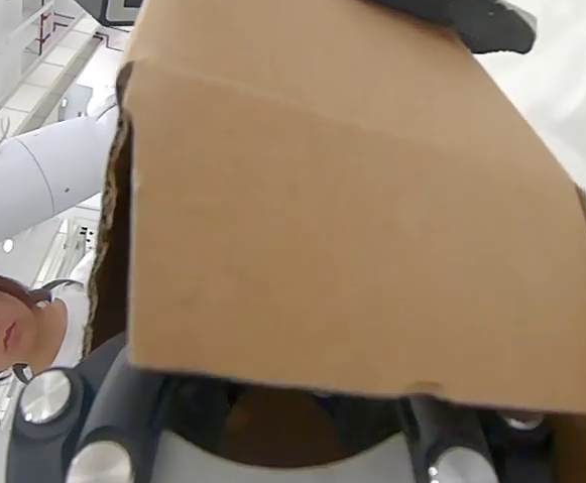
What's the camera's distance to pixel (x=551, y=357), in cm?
The depth is 7.5 centimetres.
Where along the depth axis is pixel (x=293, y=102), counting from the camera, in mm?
It's 80 millimetres away.
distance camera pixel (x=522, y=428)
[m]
0.075 metres or so.
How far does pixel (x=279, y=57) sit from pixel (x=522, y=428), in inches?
2.9 inches or so.
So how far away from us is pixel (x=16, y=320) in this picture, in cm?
Its depth is about 82.5 centimetres.
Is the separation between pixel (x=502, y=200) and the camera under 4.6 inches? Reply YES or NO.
YES
